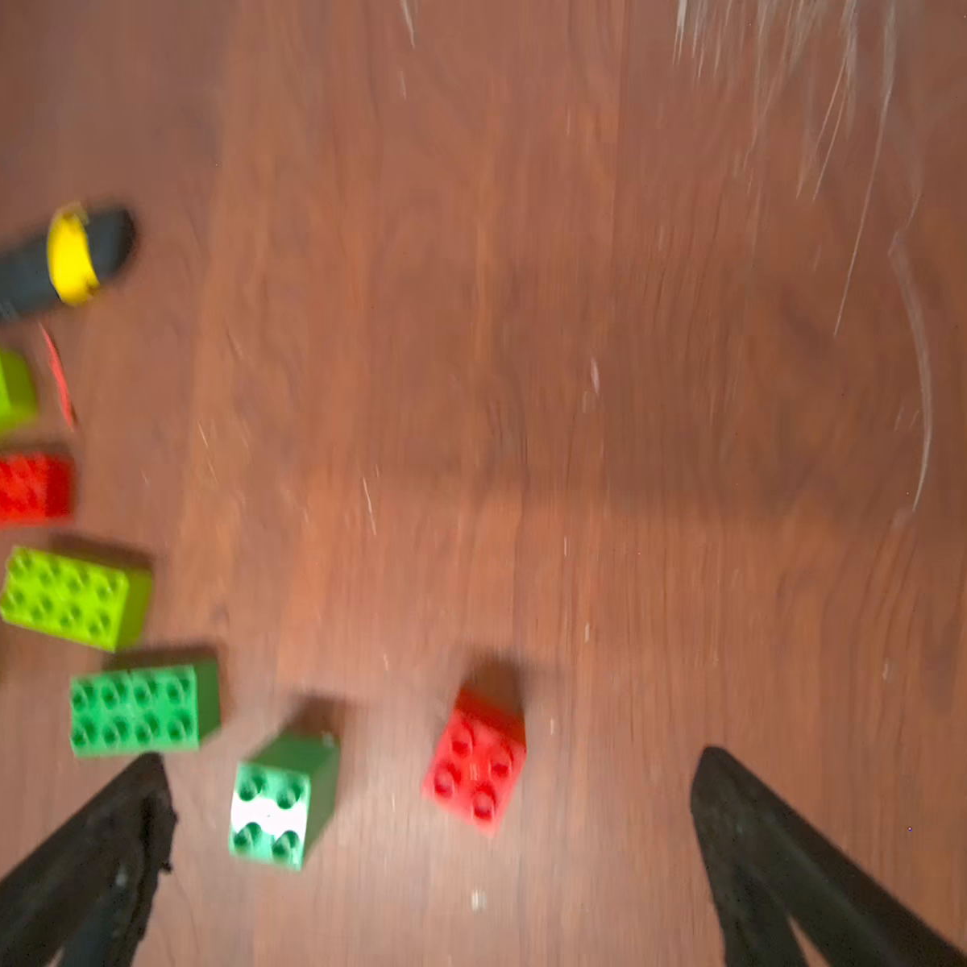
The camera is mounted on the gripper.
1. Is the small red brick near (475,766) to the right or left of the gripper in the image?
Right
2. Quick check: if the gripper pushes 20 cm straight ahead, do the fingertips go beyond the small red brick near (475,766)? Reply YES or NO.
YES
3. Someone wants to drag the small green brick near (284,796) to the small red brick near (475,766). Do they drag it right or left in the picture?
Right
